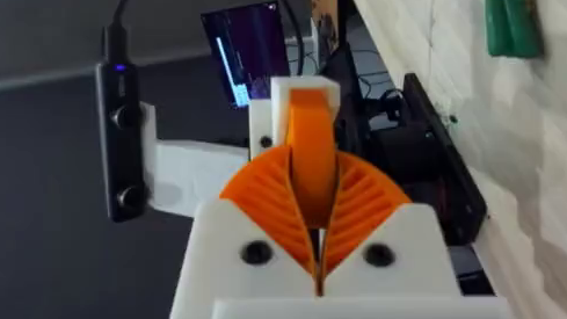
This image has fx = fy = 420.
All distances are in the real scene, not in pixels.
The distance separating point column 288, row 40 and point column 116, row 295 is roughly 149cm.
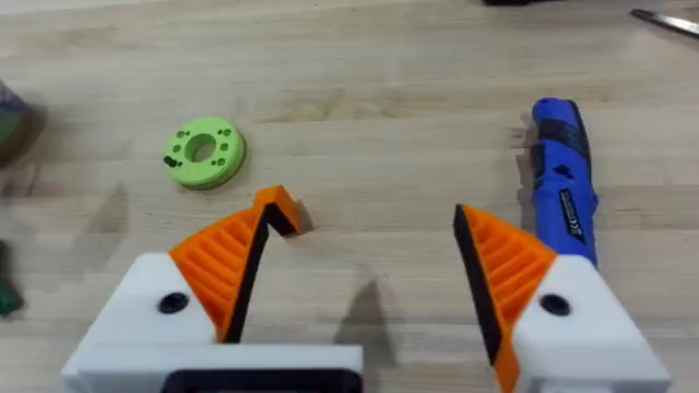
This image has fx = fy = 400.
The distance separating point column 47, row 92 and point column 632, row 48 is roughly 75cm.
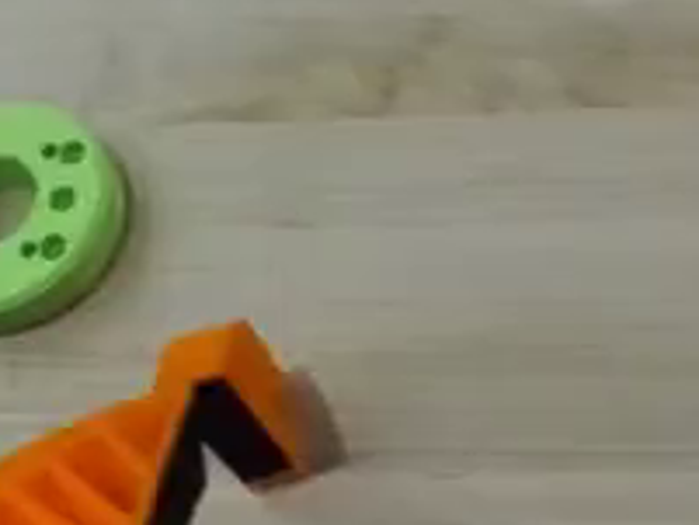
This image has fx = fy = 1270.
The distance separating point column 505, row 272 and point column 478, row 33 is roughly 10cm.
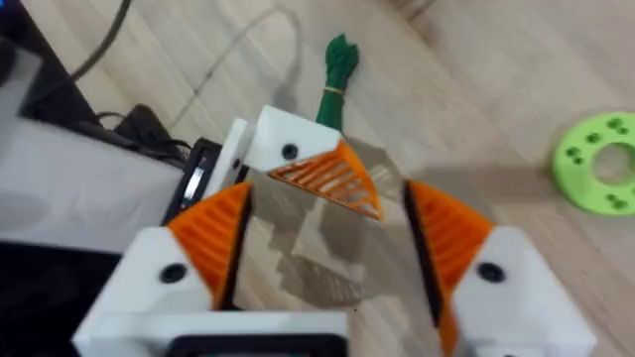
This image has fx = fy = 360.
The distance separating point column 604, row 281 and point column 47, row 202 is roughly 42cm.
